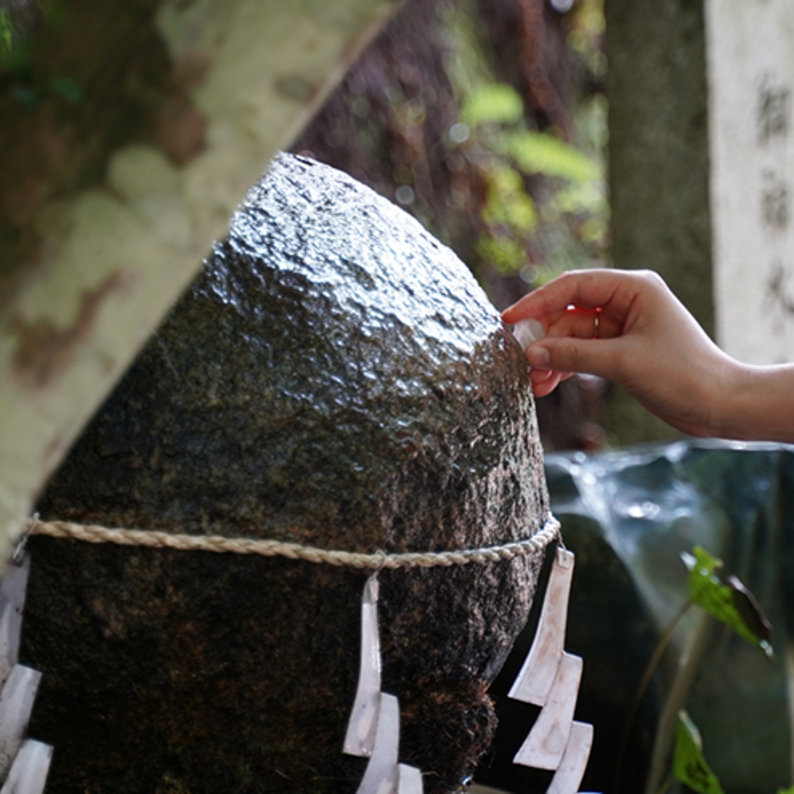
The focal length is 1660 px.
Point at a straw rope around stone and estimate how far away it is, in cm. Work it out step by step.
Location: (297, 549)
Edges: (28, 534), (542, 549)
Size in pixels = sqrt((542 - 28)^2 + (549 - 534)^2) = 514 px
Physical size: about 30.8 cm
Distance from the camera = focal length * physical size / size in pixels = 1660 * 30.8 / 514 = 99.5 cm
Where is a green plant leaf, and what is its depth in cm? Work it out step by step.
Location: (727, 600)
Edges: (685, 555), (772, 656)
Size in pixels = sqrt((772 - 685)^2 + (656 - 555)^2) = 133 px
Physical size: about 11.7 cm
Distance from the camera = focal length * physical size / size in pixels = 1660 * 11.7 / 133 = 146.0 cm
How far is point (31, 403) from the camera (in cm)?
75.9
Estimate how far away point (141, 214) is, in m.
0.762
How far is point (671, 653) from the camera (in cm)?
156.1
